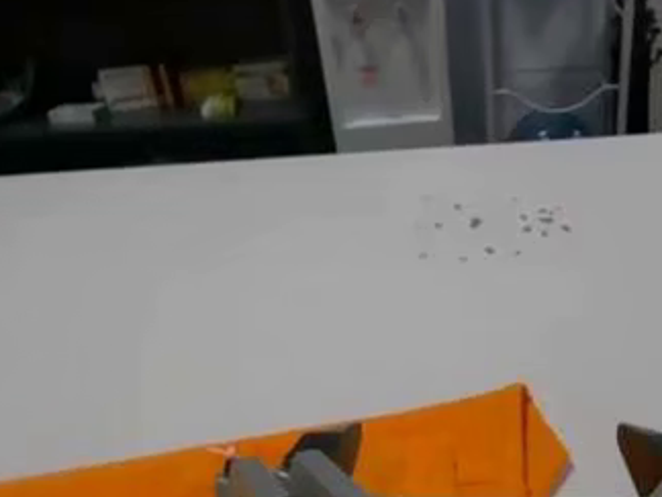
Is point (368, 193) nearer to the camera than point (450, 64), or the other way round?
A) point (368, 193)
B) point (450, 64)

A)

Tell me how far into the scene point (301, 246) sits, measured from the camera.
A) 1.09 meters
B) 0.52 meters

B)

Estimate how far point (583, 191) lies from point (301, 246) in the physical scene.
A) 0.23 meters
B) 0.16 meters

A)

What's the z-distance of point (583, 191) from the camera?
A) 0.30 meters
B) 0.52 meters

B)

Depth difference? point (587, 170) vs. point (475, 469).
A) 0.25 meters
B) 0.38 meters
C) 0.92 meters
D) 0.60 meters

A)

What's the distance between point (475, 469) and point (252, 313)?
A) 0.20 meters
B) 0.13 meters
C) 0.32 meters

A)

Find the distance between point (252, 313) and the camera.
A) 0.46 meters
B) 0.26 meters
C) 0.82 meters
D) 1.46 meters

A)

